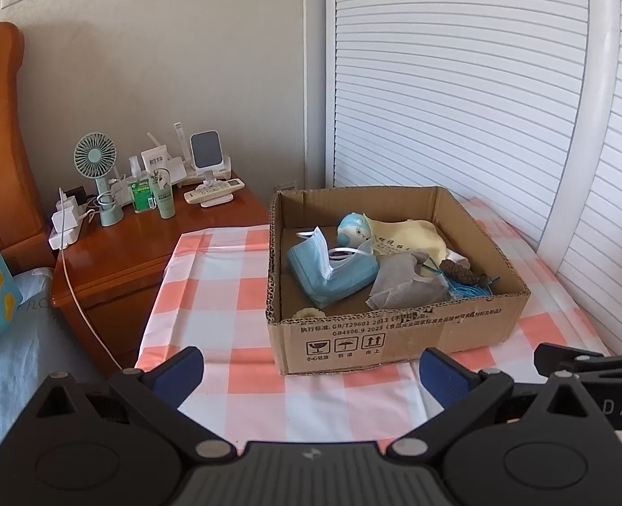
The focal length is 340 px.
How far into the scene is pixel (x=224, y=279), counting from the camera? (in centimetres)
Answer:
41.6 centimetres
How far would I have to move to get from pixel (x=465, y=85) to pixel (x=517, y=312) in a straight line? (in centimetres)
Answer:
45.5 centimetres
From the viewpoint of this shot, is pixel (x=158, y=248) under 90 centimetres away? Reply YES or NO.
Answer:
YES
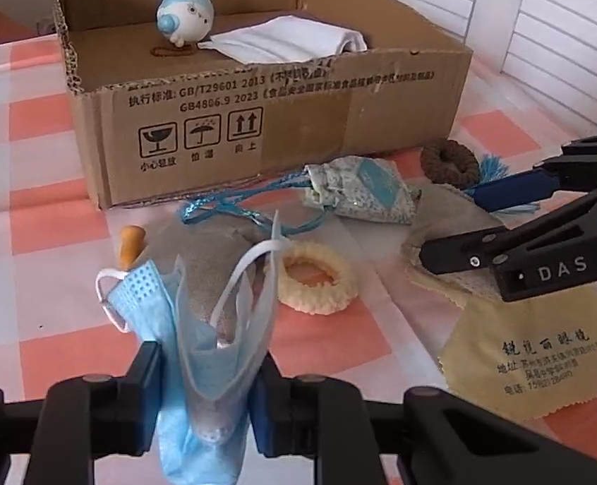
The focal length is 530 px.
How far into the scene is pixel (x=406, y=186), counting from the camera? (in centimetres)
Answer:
32.7 centimetres
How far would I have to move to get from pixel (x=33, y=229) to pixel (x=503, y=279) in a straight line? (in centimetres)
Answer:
23.5 centimetres
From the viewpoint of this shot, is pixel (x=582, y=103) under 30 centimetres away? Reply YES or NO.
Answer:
NO
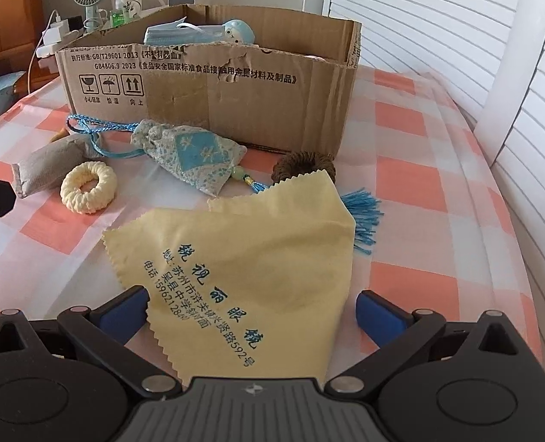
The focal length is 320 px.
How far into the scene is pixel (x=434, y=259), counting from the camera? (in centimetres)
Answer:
17.4 centimetres
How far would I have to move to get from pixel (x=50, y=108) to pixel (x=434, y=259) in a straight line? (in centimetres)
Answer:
38.8 centimetres
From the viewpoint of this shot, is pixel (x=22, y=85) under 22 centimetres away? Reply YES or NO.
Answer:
NO
